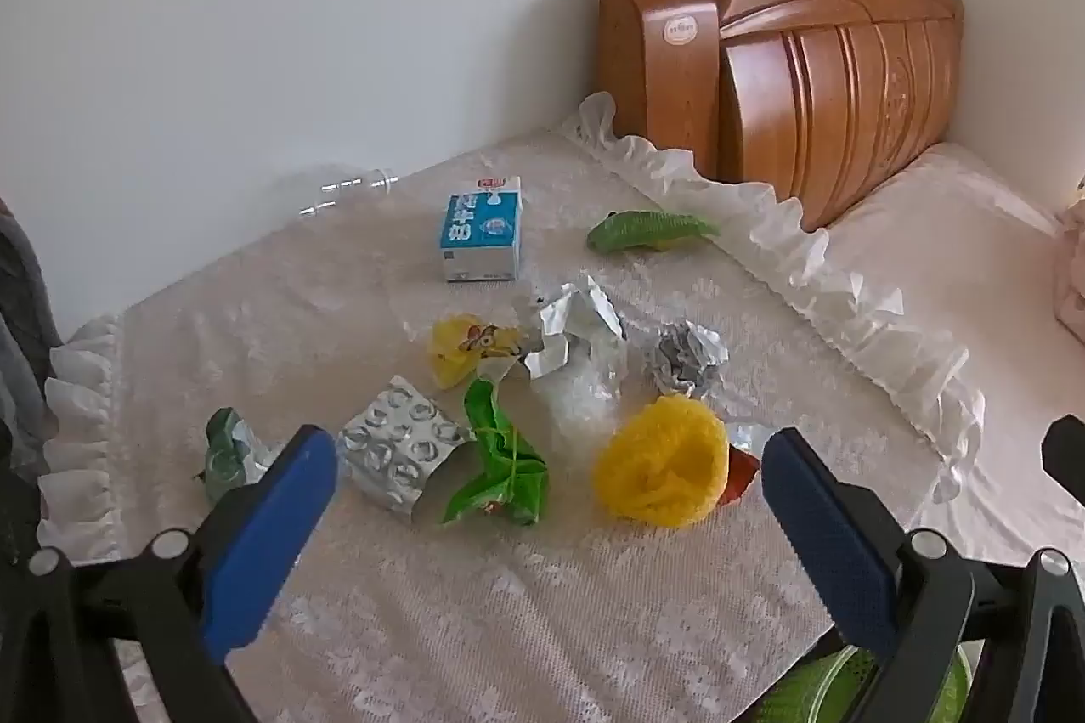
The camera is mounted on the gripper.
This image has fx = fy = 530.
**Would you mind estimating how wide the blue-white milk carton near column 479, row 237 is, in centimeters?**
Approximately 6.7 cm.

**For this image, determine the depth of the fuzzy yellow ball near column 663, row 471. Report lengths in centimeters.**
Approximately 27.5 cm.

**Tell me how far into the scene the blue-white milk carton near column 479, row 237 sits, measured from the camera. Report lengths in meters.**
Approximately 0.431 m.

